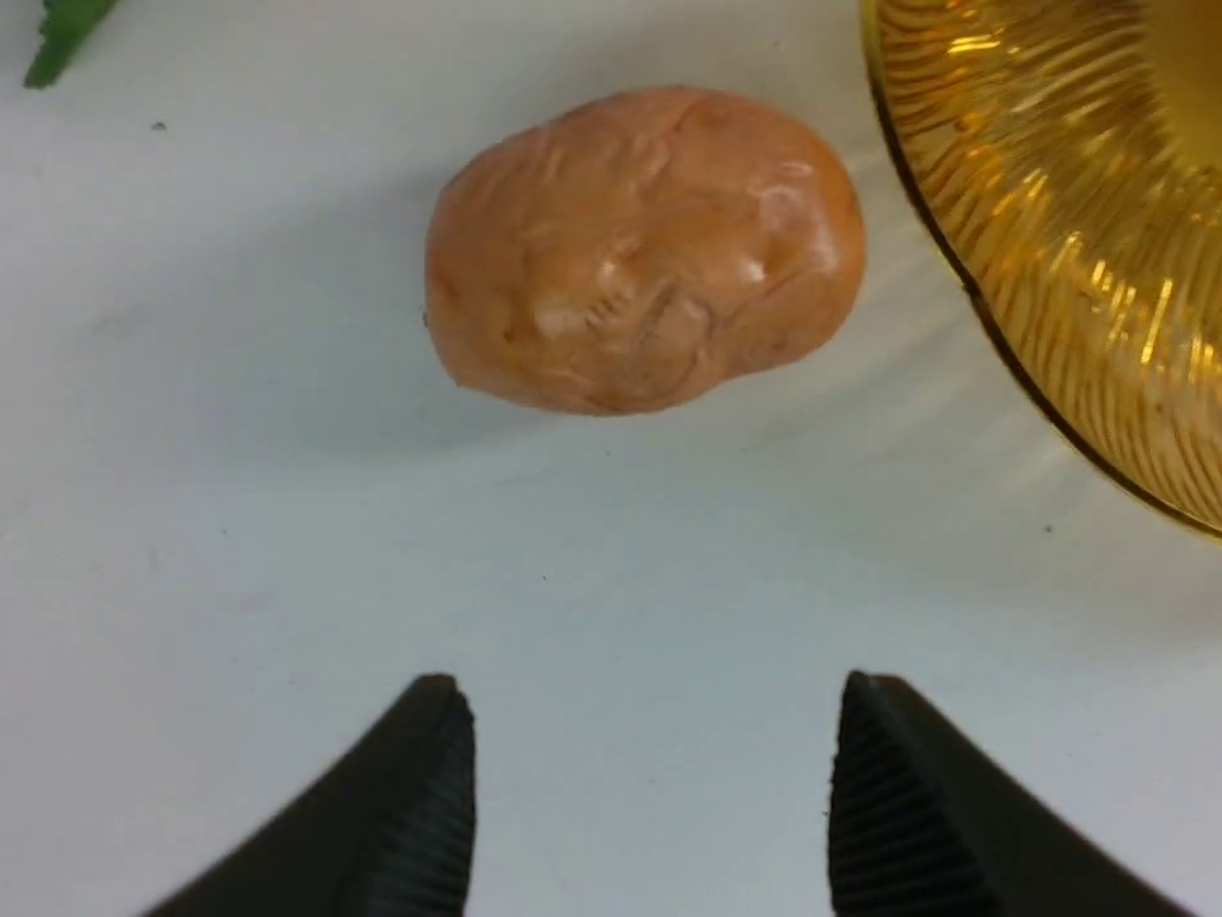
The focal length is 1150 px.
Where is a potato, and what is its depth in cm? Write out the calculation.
Pixel: (649, 233)
Edge pixels: (430, 330), (847, 173)
Span in pixels = sqrt((847 - 430)^2 + (330 - 173)^2) = 446 px
Real span: about 9.5 cm
Depth = focal length * real span / span in pixels = 1150 * 9.5 / 446 = 24.5 cm
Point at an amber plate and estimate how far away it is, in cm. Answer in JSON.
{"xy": [1164, 154], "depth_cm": 27.4}
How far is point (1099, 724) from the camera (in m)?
0.28
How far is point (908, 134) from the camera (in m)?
0.26
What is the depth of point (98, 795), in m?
0.29
